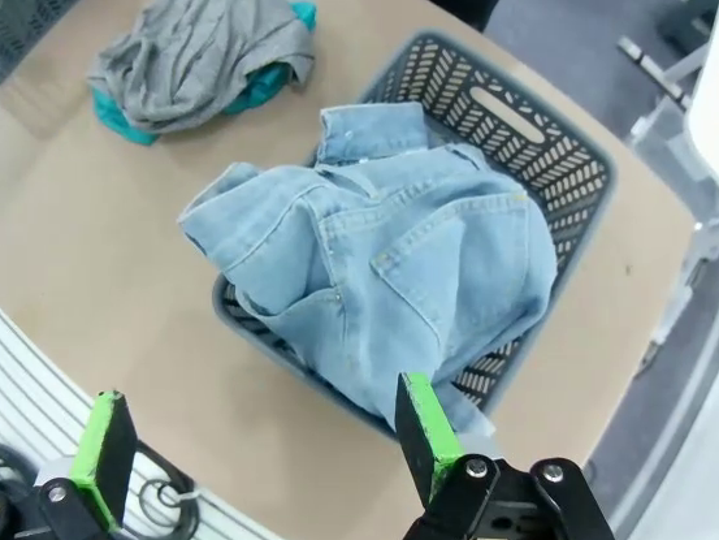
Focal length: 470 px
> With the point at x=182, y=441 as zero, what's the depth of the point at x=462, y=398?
-3.2 inches
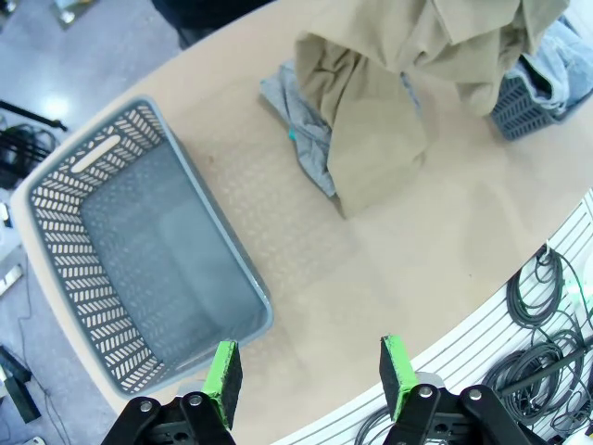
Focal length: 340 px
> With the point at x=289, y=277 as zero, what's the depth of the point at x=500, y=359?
5.0 inches
